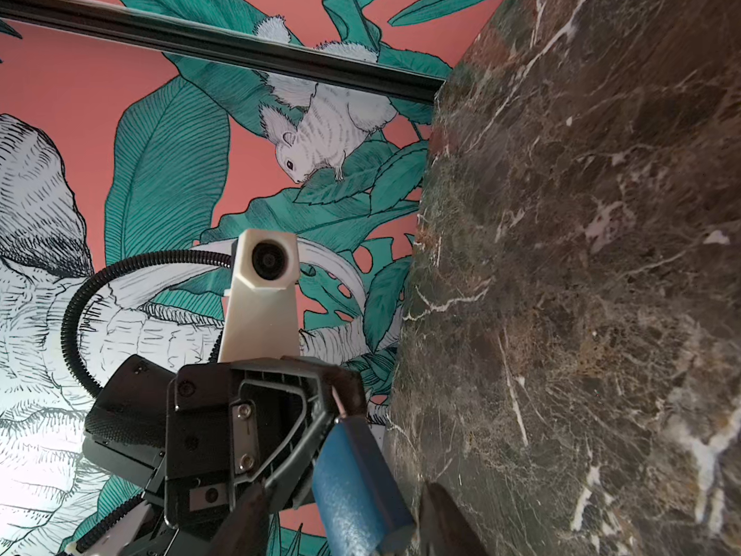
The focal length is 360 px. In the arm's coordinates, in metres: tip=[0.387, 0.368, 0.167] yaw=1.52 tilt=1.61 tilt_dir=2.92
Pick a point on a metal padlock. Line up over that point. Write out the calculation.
Metal padlock: at (359, 508)
Going straight down, the gripper lands at: (369, 508)
Error right in the picture ≈ -0.002 m
Error up in the picture ≈ 0.002 m
Picture right, in the arm's axes = (cos(yaw), sin(yaw)) = (cos(1.52), sin(1.52)) = (0.051, 0.999)
Picture up, in the arm's axes = (-sin(yaw), cos(yaw)) = (-0.999, 0.051)
Move = error right × picture right + error up × picture up = -0.002 × (0.051, 0.999) + 0.002 × (-0.999, 0.051) = (-0.002, -0.002) m
Target = tip + move = (0.387, 0.368) + (-0.002, -0.002) = (0.385, 0.366) m
Length of the move = √((-0.002)² + (-0.002)²) = 0.003 m
Lined up before the move (within 0.02 m)? 0.003 < 0.02, so yes
